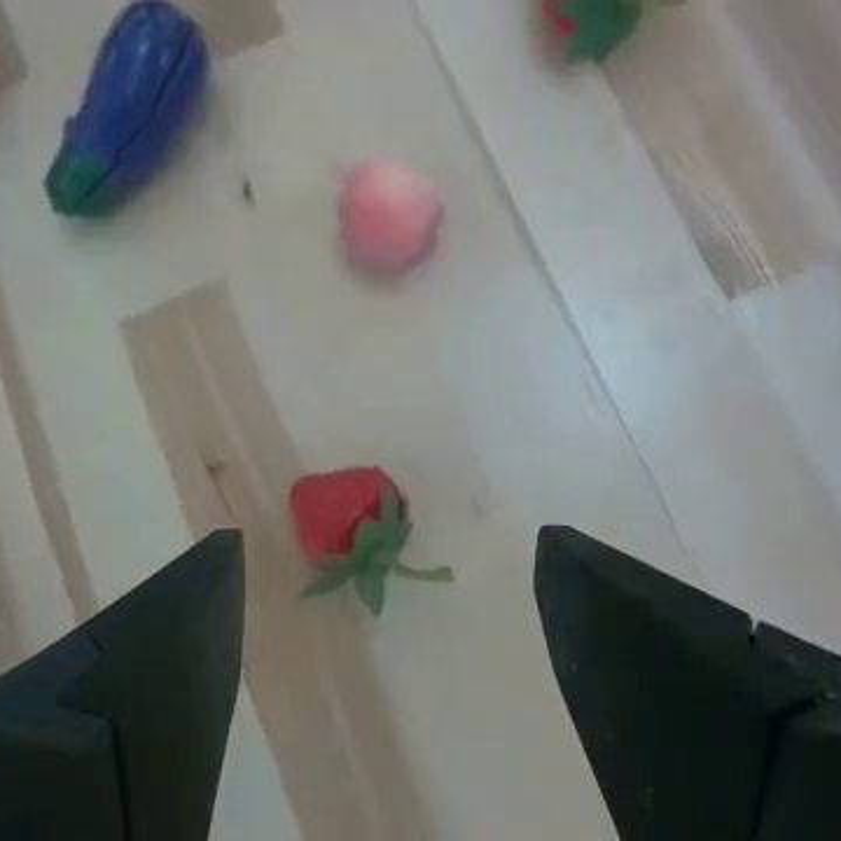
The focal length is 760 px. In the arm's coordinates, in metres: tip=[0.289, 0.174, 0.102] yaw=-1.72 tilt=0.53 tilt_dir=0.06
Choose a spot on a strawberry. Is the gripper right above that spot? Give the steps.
Strawberry: at (346, 501)
Going straight down, the gripper lands at: (406, 550)
Gap right in the image ≈ -0.016 m
Gap up in the image ≈ 0.014 m
Image right, in the arm's axes = (cos(yaw), sin(yaw)) = (cos(-1.72), sin(-1.72)) = (-0.149, -0.989)
Image up, in the arm's axes = (-sin(yaw), cos(yaw)) = (0.989, -0.149)
Move = gap right × image right + gap up × image up = -0.016 × (-0.149, -0.989) + 0.014 × (0.989, -0.149) = (0.016, 0.014) m
Target = tip + move = (0.289, 0.174) + (0.016, 0.014) = (0.305, 0.188) m
Length of the move = √(0.016² + 0.014²) = 0.021 m
Lined up (within 0.02 m)? 0.021 ≥ 0.02, so no
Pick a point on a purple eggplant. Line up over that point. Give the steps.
Purple eggplant: at (143, 92)
Going straight down, the gripper lands at: (406, 550)
Gap right in the image ≈ -0.078 m
Gap up in the image ≈ 0.141 m
Image right, in the arm's axes = (cos(yaw), sin(yaw)) = (cos(-1.72), sin(-1.72)) = (-0.149, -0.989)
Image up, in the arm's axes = (-sin(yaw), cos(yaw)) = (0.989, -0.149)
Move = gap right × image right + gap up × image up = -0.078 × (-0.149, -0.989) + 0.141 × (0.989, -0.149) = (0.151, 0.056) m
Target = tip + move = (0.289, 0.174) + (0.151, 0.056) = (0.440, 0.230) m
Length of the move = √(0.151² + 0.056²) = 0.161 m
Lined up already (within 0.02 m)? 0.161 ≥ 0.02, so no
